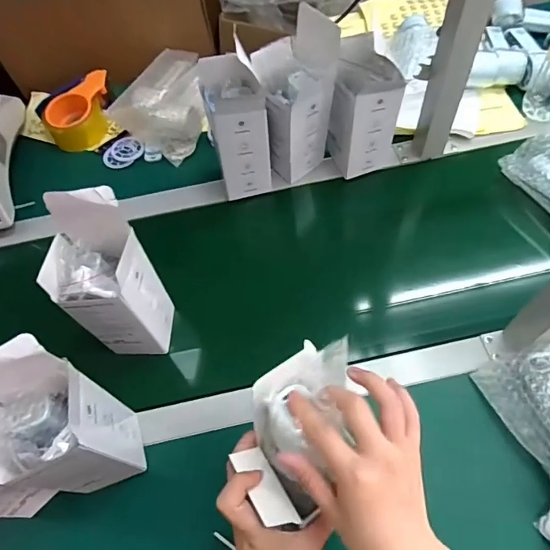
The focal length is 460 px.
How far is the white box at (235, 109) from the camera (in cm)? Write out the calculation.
Edge pixels: (236, 38), (271, 188)
True size ~ 22.0 cm
Size in the image = sqrt((271 - 236)**2 + (188 - 38)**2) = 154 px
Depth = focal length * true size / size in the image = 460 * 22.0 / 154 = 65.7 cm
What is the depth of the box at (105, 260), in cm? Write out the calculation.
Edge pixels: (49, 192), (136, 353)
True size ~ 21.1 cm
Size in the image = sqrt((136 - 49)**2 + (353 - 192)**2) = 183 px
Depth = focal length * true size / size in the image = 460 * 21.1 / 183 = 53.0 cm
